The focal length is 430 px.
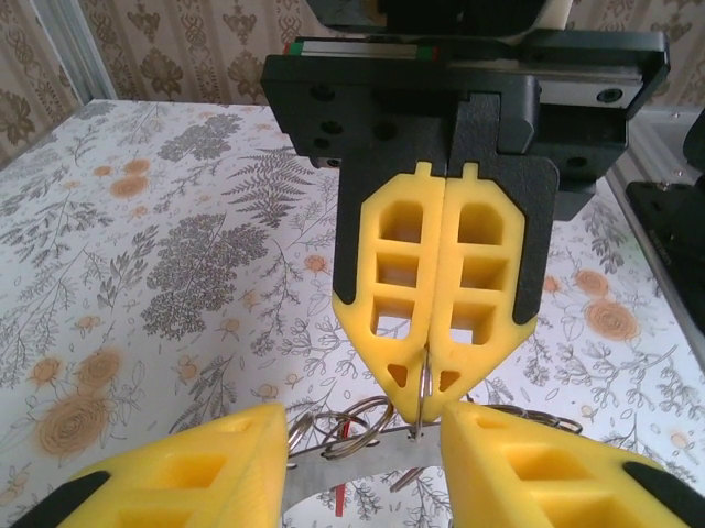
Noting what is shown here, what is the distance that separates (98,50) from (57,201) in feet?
1.077

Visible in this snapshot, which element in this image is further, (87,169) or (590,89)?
(87,169)

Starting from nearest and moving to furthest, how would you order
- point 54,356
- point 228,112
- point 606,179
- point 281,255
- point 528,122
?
1. point 528,122
2. point 54,356
3. point 281,255
4. point 606,179
5. point 228,112

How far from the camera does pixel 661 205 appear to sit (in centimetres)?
42.8

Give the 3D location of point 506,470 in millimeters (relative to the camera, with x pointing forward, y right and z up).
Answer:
(63, 22, -30)

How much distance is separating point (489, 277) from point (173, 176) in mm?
468

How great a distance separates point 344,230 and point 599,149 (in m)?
0.080

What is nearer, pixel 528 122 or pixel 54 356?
pixel 528 122

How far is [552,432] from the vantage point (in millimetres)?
73

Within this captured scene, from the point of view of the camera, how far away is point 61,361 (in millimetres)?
319

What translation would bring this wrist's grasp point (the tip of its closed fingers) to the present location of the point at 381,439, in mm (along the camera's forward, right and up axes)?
(24, 5, -14)

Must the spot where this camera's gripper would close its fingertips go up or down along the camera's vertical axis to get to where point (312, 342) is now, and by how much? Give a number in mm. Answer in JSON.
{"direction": "down", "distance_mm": 25}

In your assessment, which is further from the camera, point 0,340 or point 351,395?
point 0,340

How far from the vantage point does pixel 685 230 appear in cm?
37.1

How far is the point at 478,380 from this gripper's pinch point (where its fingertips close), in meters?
0.031

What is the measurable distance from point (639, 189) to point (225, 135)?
0.490 m

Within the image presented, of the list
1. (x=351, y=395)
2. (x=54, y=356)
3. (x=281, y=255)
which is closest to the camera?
(x=351, y=395)

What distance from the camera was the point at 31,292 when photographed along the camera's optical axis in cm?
36.9

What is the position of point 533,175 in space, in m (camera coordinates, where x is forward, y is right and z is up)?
(0.100, 0.041, 0.021)

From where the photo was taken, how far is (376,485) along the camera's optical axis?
0.255m

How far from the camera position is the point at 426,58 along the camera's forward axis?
0.113 meters

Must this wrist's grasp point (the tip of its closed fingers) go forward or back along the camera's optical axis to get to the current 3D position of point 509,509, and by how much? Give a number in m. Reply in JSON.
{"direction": "back", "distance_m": 0.038}

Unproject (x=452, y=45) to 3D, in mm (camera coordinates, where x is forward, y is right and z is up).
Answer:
(117, 26, 60)

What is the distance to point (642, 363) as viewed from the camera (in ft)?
1.020

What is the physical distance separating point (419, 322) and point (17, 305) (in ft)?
1.296

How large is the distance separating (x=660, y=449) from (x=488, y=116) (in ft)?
0.904

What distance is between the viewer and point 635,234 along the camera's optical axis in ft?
1.356
